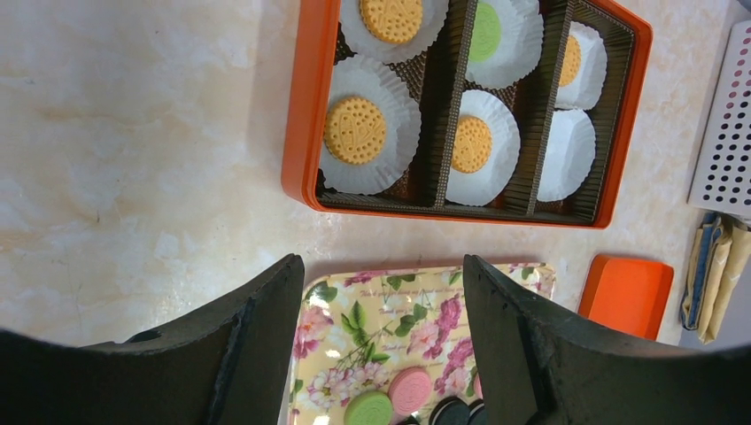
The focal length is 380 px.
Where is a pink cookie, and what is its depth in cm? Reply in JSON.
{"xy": [410, 389], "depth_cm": 35.4}
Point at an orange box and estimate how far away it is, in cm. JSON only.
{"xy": [585, 210], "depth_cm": 40.0}
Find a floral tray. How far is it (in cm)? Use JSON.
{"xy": [382, 325], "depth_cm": 33.4}
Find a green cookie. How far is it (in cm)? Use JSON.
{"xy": [486, 31], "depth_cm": 32.1}
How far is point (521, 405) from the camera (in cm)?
8.7
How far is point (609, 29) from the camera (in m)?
0.365
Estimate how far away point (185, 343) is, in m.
0.064
